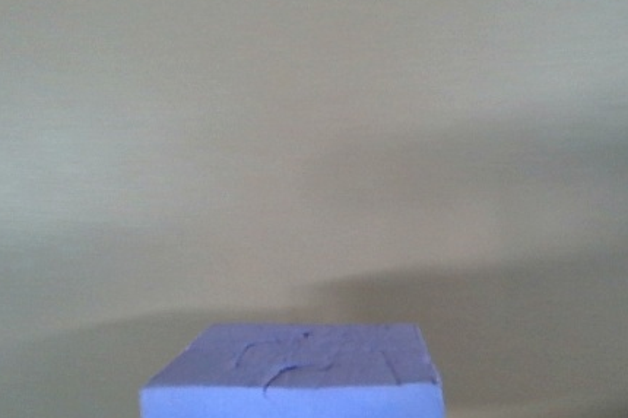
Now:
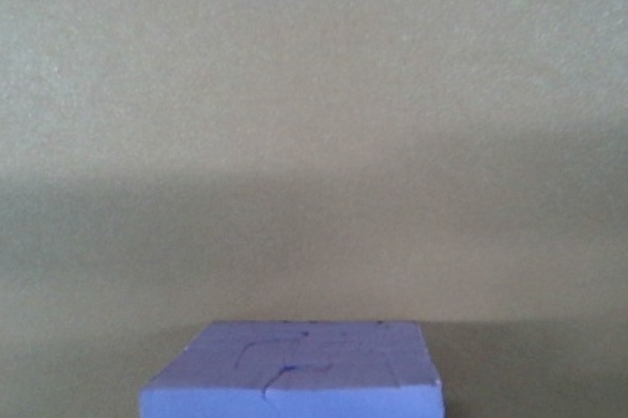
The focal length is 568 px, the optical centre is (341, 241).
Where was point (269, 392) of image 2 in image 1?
moved
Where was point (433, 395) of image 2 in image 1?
moved
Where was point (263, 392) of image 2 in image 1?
moved
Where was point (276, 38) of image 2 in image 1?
out of view
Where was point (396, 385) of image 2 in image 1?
moved
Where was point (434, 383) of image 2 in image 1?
moved
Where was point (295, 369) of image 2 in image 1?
moved
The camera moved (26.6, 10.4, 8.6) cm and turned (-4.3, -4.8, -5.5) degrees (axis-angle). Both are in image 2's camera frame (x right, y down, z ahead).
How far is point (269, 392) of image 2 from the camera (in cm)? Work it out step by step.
In image 1: it moved, so can't triangulate
Depth by eye ≈ 11.2 cm
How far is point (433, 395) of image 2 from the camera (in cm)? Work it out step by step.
In image 1: it moved, so can't triangulate
Depth by eye ≈ 11.4 cm
